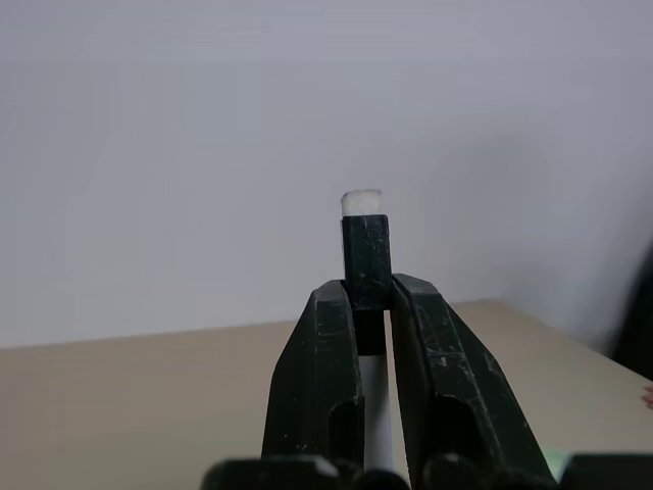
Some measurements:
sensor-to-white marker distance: 0.102 m
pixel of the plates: plates not found
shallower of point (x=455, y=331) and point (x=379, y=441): point (x=455, y=331)
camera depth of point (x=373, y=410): 0.098 m
